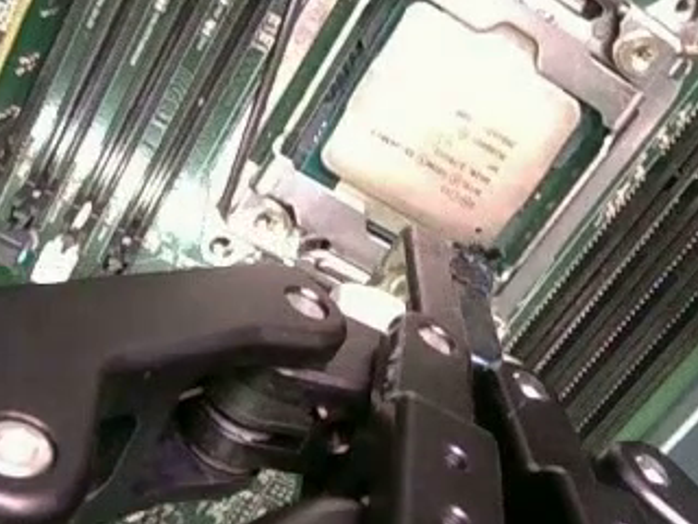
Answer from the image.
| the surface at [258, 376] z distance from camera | 4 inches |
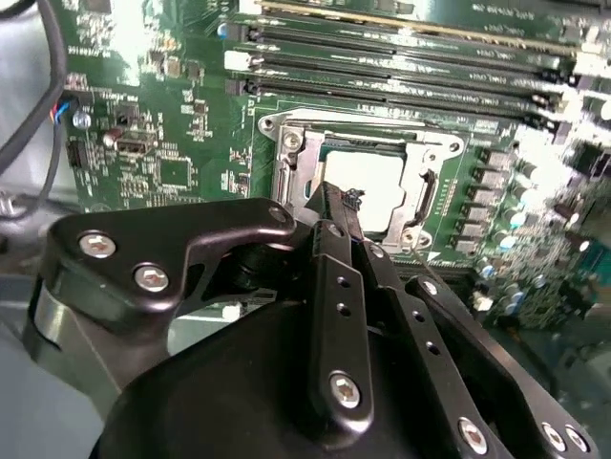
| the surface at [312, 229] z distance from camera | 5 inches |
